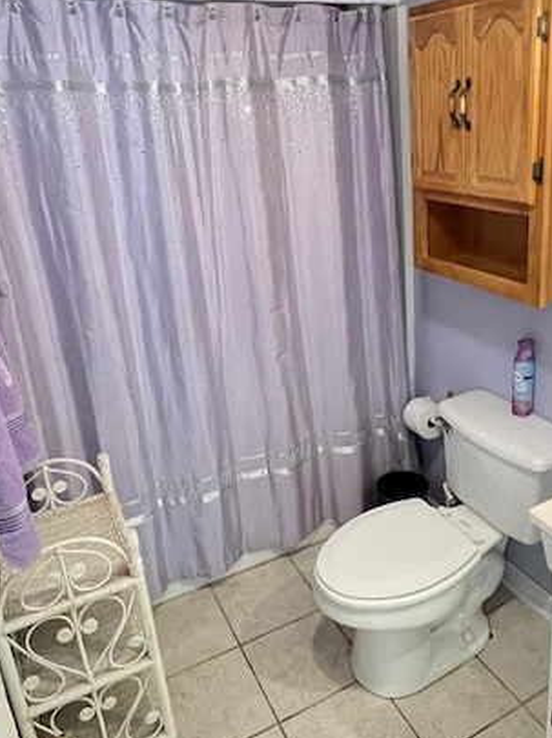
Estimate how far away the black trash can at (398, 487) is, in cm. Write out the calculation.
Endpoints: (374, 489), (429, 484)
Real span ≈ 20.2 cm
Apparent span = sqrt((429 - 374)^2 + (489 - 484)^2) = 55 px
Focal length ≈ 640 px
Distance from the camera = focal length * real span / apparent span = 640 * 20.2 / 55 = 235.1 cm
